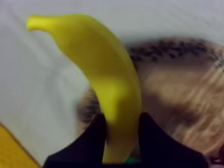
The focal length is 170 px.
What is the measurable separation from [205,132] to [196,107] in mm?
44

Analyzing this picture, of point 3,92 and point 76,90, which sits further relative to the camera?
point 3,92

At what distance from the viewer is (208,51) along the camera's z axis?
0.642 feet

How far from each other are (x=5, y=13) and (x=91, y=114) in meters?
0.289

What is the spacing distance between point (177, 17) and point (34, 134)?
1.105 feet

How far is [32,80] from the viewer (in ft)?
0.990

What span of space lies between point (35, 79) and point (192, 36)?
27.2cm

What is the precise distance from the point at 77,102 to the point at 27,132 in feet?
0.518

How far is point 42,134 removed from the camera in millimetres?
314

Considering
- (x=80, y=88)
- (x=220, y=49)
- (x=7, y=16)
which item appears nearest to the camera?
(x=220, y=49)

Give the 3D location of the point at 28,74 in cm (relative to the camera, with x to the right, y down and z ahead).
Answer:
(-16.1, -1.9, 30.3)

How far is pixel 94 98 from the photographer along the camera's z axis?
25.7 centimetres

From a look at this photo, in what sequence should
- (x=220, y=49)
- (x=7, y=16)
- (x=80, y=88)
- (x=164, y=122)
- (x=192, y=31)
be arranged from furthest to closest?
(x=7, y=16), (x=80, y=88), (x=164, y=122), (x=192, y=31), (x=220, y=49)

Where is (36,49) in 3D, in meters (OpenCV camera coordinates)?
(-0.139, -0.063, 0.289)

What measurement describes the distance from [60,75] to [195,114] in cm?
22.1

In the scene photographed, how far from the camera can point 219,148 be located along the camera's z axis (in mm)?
215

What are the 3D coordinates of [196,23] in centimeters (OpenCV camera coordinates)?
(11.6, -8.4, 20.6)

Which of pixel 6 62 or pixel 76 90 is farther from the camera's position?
pixel 6 62

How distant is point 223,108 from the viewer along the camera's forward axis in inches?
8.09

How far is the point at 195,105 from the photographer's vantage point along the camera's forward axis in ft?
0.727

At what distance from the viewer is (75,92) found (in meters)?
0.275

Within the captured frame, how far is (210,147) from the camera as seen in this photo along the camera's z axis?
0.221 metres

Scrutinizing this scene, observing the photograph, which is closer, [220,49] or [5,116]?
[220,49]
